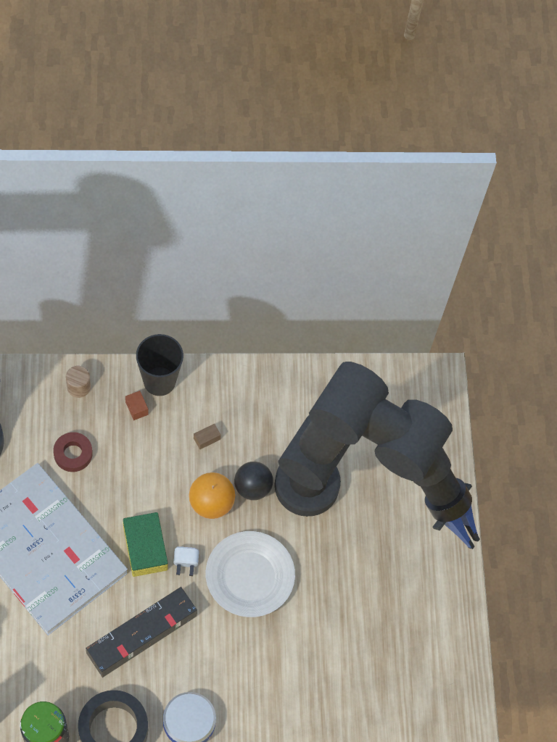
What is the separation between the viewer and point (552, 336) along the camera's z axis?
3833 mm

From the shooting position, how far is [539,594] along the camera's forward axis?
357.2 centimetres

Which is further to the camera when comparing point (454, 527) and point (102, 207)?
point (102, 207)

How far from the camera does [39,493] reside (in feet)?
9.19

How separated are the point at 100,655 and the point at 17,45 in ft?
6.27

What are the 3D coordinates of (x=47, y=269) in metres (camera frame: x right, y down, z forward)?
(-0.427, -0.187, 3.051)

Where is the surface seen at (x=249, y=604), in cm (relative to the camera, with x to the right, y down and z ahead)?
(-4.9, 39.1, 276.2)

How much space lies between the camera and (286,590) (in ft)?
9.08

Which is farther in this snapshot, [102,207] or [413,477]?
[102,207]

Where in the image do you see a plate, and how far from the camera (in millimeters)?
[250,574], 2789 millimeters

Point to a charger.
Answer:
(186, 559)

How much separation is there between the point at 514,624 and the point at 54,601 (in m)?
1.21

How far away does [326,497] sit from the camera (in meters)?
2.82

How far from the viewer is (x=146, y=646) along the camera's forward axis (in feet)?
8.90

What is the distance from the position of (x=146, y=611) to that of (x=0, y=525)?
29.1 centimetres

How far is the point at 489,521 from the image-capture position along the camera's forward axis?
3634 millimetres

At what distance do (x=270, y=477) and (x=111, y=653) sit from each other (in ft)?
1.32

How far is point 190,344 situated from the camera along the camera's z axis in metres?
3.37
